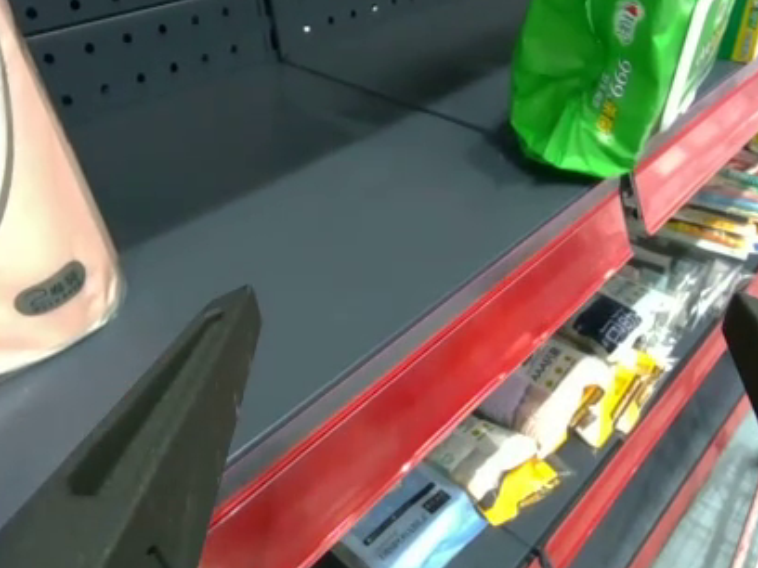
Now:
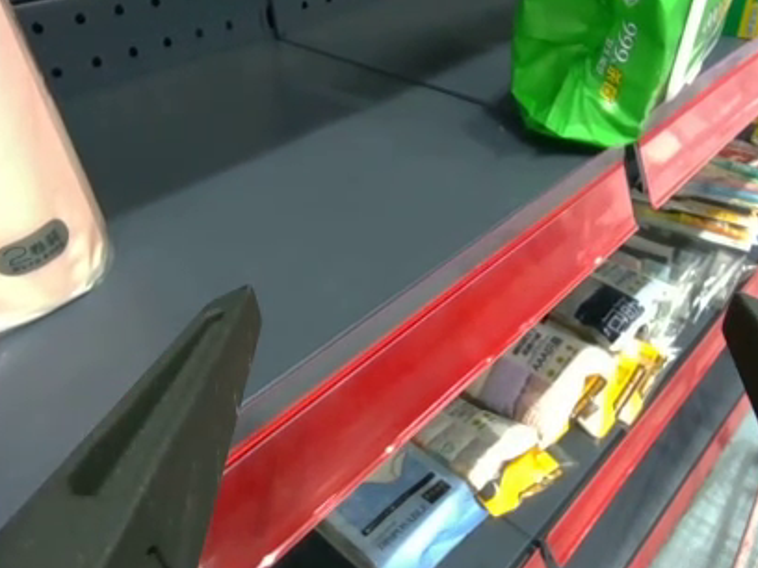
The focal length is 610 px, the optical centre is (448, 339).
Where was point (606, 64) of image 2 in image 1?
[602, 98]
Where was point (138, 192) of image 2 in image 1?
[148, 221]
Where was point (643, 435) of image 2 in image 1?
[641, 442]
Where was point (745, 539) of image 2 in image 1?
[742, 543]
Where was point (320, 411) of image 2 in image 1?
[328, 445]
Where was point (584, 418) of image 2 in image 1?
[582, 428]
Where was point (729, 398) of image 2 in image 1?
[726, 403]
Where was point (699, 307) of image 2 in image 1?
[696, 315]
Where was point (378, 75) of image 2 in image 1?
[380, 99]
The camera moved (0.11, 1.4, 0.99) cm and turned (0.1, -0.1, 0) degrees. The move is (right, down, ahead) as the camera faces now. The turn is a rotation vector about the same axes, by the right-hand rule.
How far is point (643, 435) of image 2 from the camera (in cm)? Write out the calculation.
Match in image 1: (641, 442)
Lens distortion: small
Corrected for the turn = (641, 442) rotated by (-0.1, 0.1, 0) degrees = (642, 443)
Shift in y = 443 − 435 = 8 px, too small to triangulate
Depth ≈ 72.7 cm
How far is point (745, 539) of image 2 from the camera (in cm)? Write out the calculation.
Match in image 1: (742, 543)
Lens distortion: small
Corrected for the turn = (742, 543) rotated by (-0.1, 0.1, 0) degrees = (743, 544)
Shift in y = 544 − 539 = 5 px, too small to triangulate
Depth ≈ 106.7 cm
